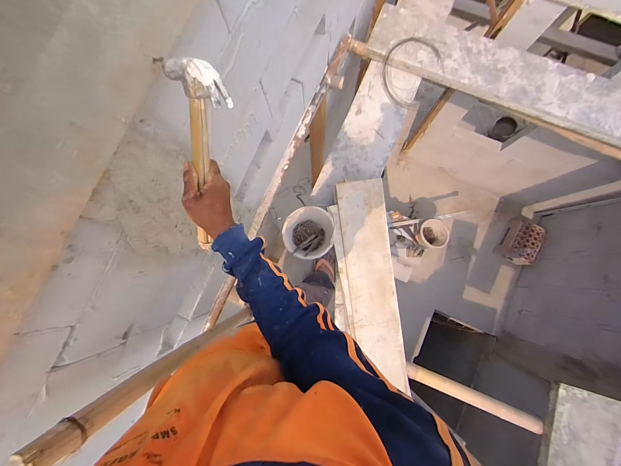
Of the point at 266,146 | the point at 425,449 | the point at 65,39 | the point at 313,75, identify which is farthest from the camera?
the point at 313,75

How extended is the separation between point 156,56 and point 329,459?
53.3 cm

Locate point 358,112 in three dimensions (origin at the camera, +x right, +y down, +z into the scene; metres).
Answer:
(0.276, -0.698, 1.595)

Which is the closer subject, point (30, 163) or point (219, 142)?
point (30, 163)

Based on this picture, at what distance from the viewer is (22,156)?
300mm

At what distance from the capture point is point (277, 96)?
0.98 m

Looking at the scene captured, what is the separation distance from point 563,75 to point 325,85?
4.355 ft

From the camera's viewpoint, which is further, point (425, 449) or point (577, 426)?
point (577, 426)

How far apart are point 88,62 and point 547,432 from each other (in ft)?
7.32

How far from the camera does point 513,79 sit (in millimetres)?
1562

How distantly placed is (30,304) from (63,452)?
9.75 inches

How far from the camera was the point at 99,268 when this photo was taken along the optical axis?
50.2cm

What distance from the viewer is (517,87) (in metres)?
1.54

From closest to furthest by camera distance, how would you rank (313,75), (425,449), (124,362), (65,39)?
1. (425,449)
2. (65,39)
3. (124,362)
4. (313,75)

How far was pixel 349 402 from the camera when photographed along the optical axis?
26.2cm

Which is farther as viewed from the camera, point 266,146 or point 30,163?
point 266,146

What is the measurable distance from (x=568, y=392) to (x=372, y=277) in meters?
1.20

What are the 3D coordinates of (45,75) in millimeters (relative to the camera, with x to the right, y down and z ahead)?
(-279, -166, 290)

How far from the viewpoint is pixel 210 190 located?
435 millimetres

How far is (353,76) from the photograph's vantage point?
2.50 meters

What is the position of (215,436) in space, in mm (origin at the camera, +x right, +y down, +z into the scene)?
(-79, 169, 229)

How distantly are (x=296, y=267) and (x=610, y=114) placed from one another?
1.94 m

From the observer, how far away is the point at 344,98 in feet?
8.43
